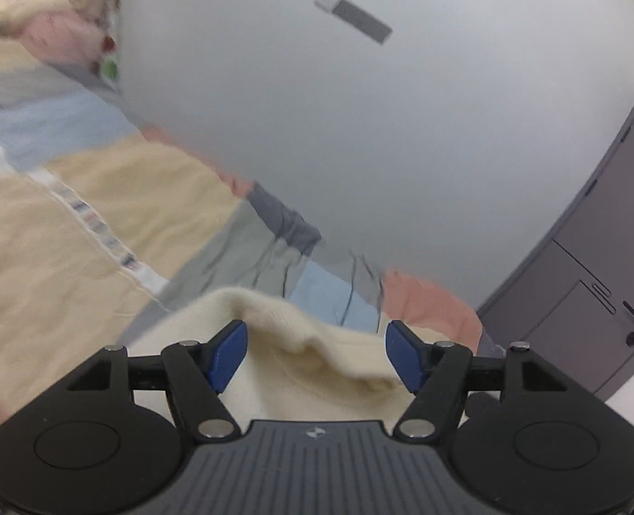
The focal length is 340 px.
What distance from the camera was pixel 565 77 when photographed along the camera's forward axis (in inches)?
44.68

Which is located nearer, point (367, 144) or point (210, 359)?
point (210, 359)

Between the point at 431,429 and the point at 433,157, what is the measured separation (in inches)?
56.49

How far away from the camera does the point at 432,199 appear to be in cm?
143.1

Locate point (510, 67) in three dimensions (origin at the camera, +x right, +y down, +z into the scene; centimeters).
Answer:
(83.3, -81.0, 114.2)

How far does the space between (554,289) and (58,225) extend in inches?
71.96

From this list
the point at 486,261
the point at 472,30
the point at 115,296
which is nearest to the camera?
the point at 115,296

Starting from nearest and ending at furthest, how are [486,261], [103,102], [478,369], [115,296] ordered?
[478,369] → [115,296] → [103,102] → [486,261]

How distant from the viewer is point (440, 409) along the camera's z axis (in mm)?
66

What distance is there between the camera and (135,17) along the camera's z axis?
109.7 cm

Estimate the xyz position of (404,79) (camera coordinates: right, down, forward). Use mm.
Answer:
(346, -698, 1197)

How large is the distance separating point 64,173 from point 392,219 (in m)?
1.319

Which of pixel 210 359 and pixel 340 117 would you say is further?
pixel 340 117

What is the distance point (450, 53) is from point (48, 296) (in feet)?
4.802

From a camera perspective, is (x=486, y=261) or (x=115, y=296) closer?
(x=115, y=296)

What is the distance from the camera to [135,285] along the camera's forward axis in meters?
0.303

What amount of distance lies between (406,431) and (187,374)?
5.5 centimetres

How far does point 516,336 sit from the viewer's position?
4.857 ft

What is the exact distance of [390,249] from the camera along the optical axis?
155.2 centimetres

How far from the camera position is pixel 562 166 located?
1346 mm

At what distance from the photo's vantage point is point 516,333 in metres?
1.488

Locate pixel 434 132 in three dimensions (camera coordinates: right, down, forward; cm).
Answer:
(48.0, -51.0, 128.9)

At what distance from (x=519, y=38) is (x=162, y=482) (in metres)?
1.688
